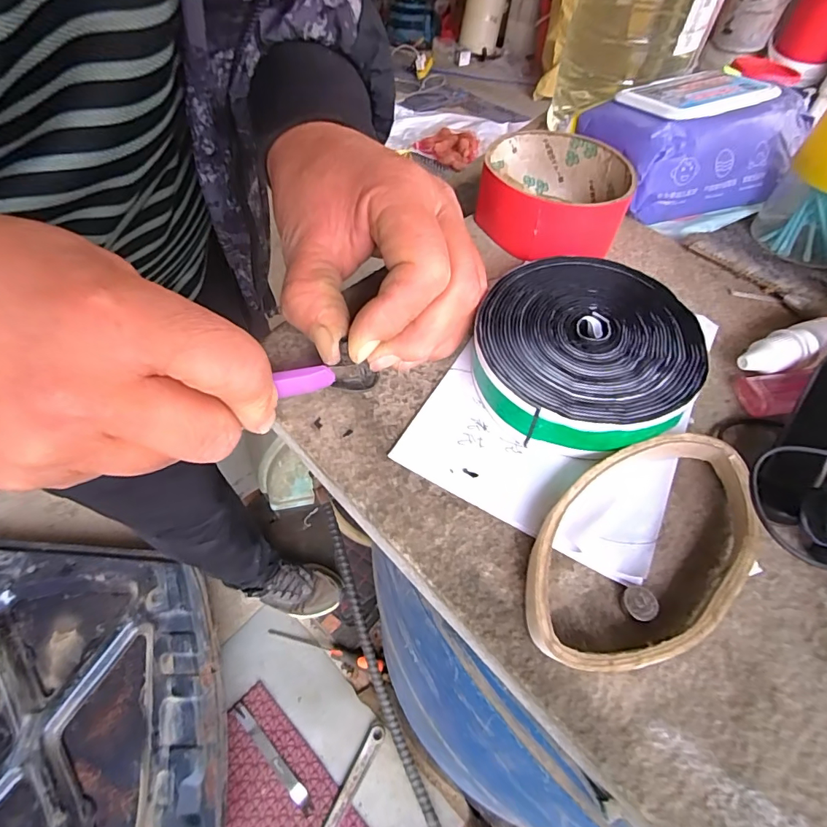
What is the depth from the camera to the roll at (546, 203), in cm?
26.4
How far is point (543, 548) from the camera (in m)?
0.158
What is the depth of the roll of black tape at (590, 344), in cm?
20.6
